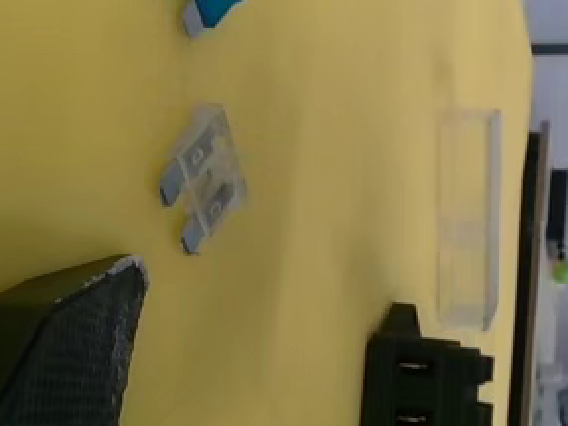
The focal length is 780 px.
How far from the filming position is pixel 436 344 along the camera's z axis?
0.764ft

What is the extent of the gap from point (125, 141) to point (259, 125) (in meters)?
0.044

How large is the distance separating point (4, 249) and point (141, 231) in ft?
0.087

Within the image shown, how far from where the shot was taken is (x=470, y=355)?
23.4cm

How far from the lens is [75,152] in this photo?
0.097 metres

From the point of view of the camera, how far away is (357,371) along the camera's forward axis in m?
0.220

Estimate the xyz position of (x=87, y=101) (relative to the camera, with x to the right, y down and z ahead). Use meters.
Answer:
(-0.025, -0.014, 0.100)

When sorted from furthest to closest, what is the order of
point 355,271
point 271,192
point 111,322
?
point 355,271
point 271,192
point 111,322

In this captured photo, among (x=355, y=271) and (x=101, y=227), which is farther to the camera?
(x=355, y=271)

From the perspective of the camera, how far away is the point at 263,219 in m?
0.149

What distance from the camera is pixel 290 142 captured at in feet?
0.532

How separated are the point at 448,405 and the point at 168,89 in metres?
0.150

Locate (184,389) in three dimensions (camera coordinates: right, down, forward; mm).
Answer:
(-15, 27, 121)

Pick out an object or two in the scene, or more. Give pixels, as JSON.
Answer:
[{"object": "clear cover", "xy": [470, 215]}]

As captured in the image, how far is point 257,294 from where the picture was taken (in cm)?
14.7

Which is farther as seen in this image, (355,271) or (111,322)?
(355,271)

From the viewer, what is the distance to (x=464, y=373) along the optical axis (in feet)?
0.755
